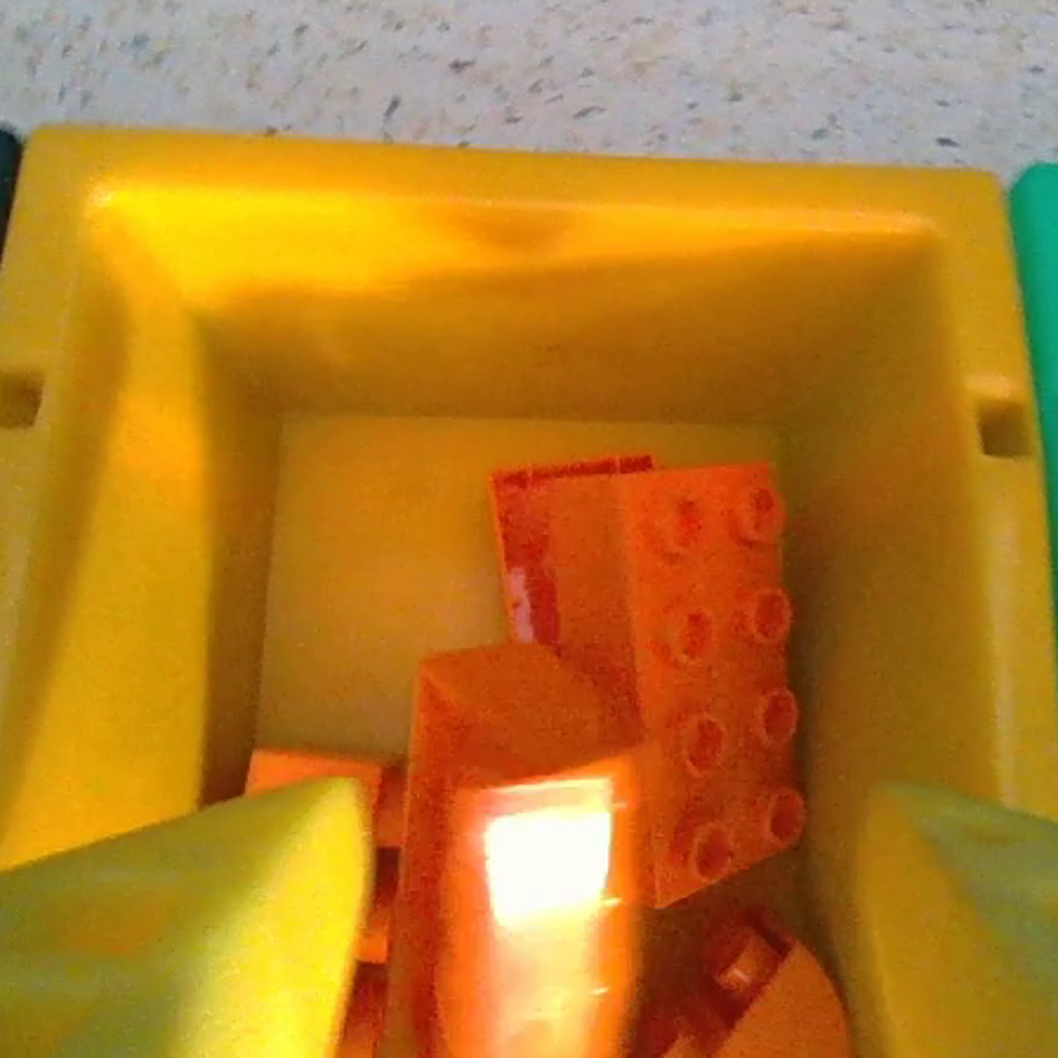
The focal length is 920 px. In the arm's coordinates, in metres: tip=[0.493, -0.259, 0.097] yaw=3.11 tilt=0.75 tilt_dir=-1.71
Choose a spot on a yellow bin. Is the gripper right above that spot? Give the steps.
Yellow bin: at (128, 401)
Spot straight below the gripper: (598, 816)
Error right in the image ≈ -0.060 m
Error up in the image ≈ 0.049 m
Image right, in the arm's axes = (cos(yaw), sin(yaw)) = (cos(3.11), sin(3.11)) = (-1.000, 0.032)
Image up, in the arm's axes = (-sin(yaw), cos(yaw)) = (-0.032, -1.000)
Move = error right × image right + error up × image up = -0.060 × (-1.000, 0.032) + 0.049 × (-0.032, -1.000) = (0.058, -0.051) m
Goal = tip + move = (0.493, -0.259) + (0.058, -0.051) = (0.551, -0.310) m
Distance to move = √(0.058² + (-0.051)²) = 0.077 m
Lined up (within 0.02 m)? 0.077 ≥ 0.02, so no
